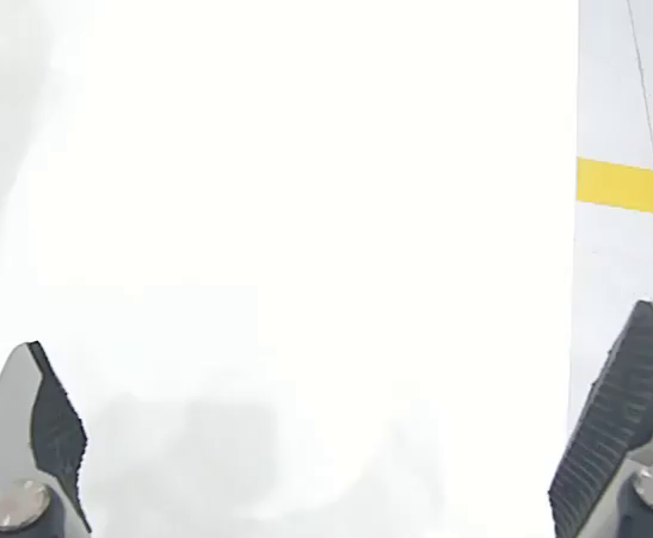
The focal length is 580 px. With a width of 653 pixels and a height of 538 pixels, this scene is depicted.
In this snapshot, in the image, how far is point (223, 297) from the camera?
0.246 metres

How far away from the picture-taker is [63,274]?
0.245 meters

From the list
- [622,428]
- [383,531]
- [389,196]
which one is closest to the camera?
[622,428]

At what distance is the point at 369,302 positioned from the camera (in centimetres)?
25.0

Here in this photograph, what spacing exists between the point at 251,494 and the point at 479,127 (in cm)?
20.5

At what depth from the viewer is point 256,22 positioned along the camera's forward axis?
1.018 feet

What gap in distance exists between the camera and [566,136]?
0.298 m

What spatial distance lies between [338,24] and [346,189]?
0.105 metres

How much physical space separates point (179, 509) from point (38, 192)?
15.0cm

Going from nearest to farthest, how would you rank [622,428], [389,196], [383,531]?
[622,428]
[383,531]
[389,196]

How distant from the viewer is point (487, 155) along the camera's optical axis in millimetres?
288

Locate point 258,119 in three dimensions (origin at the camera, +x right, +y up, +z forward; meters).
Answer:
(-0.035, 0.068, 0.284)

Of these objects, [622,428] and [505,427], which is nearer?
[622,428]

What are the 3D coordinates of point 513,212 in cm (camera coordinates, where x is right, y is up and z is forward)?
(8.9, 2.3, 27.5)

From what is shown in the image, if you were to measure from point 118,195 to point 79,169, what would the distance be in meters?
0.023

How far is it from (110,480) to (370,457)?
0.319 feet

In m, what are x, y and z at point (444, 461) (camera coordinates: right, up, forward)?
(0.046, -0.080, 0.225)

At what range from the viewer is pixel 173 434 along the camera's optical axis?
0.222 meters

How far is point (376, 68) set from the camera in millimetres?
305

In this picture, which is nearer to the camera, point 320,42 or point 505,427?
point 505,427

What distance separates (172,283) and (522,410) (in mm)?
157

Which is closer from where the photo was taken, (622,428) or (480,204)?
(622,428)

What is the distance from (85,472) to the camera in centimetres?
21.4
